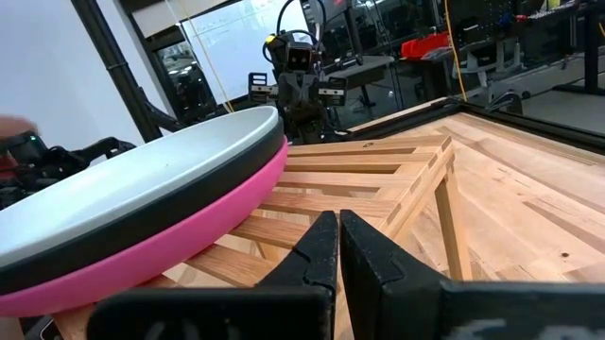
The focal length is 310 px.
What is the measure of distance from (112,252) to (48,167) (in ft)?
2.576

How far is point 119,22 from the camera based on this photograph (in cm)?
321.0

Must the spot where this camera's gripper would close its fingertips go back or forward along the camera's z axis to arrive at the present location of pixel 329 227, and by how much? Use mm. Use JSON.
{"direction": "back", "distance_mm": 21}

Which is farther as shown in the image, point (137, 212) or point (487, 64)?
point (487, 64)

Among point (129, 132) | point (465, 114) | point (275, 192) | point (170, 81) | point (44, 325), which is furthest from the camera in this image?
point (170, 81)

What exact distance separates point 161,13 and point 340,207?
3.979 m

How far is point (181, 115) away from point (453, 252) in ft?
12.894

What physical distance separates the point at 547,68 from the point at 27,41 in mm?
5379

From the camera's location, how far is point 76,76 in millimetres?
2668

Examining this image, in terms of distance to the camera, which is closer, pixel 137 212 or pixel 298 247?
pixel 298 247

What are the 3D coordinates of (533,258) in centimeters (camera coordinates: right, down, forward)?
(22.0, 8.6, 29.7)

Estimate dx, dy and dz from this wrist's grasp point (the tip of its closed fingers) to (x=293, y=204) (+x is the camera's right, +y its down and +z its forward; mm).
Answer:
(-19, 1, 68)

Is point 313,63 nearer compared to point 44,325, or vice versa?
point 44,325

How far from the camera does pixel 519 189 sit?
0.400 metres

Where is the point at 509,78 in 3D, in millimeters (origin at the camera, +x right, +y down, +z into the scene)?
(2358, -1071, 3560)

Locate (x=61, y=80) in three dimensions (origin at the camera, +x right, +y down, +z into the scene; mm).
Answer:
(-2102, -762, 2582)

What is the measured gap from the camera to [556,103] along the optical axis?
2.792m

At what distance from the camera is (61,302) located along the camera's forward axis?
12.3 centimetres

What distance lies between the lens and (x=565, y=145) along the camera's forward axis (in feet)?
1.491

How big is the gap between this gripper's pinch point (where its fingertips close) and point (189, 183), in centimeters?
6.6

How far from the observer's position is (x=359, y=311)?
0.077m

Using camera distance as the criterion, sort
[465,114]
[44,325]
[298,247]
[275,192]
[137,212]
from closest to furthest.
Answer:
[298,247] < [137,212] < [275,192] < [44,325] < [465,114]

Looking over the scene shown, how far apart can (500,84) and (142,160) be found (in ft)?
13.639

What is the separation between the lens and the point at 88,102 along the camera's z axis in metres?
2.754

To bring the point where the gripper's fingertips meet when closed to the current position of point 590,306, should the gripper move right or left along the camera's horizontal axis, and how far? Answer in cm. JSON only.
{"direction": "right", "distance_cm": 2.1}

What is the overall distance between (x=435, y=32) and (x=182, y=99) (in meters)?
2.824

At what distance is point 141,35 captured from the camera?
11.111 ft
